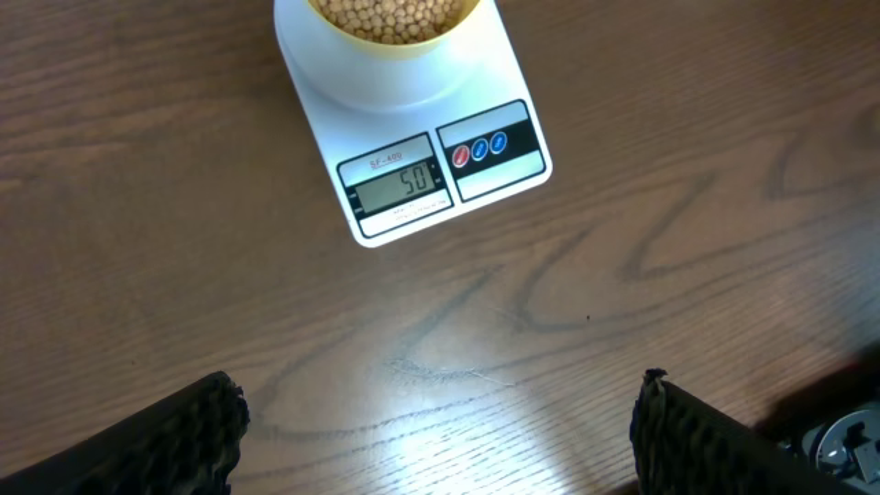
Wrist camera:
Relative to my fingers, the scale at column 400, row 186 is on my left.
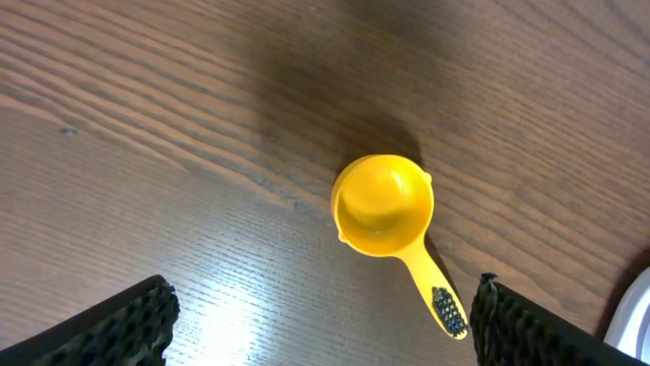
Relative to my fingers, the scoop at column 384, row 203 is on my right.
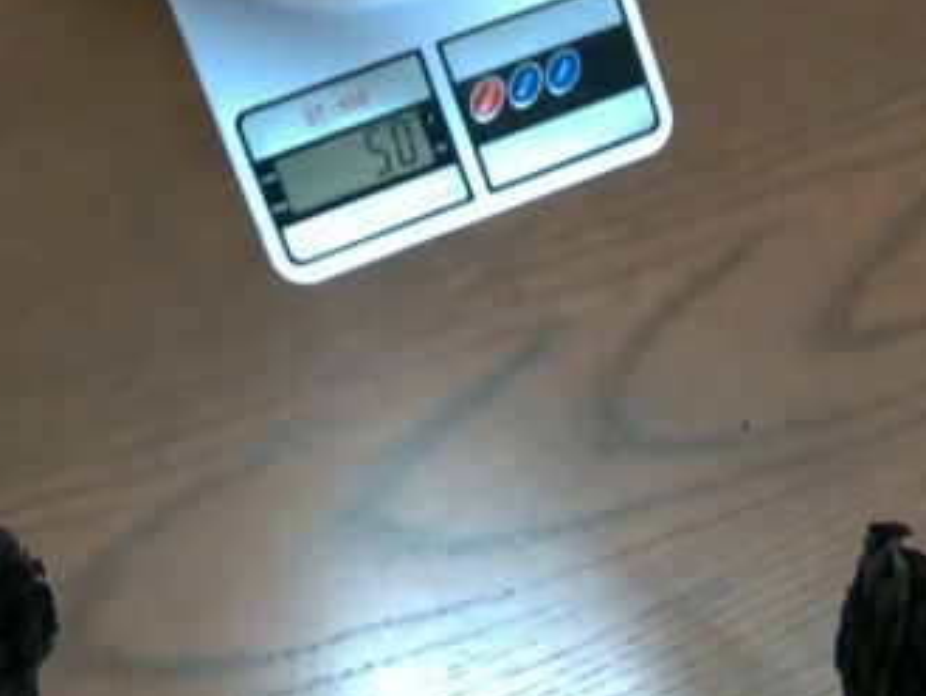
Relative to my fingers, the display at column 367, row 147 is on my left.
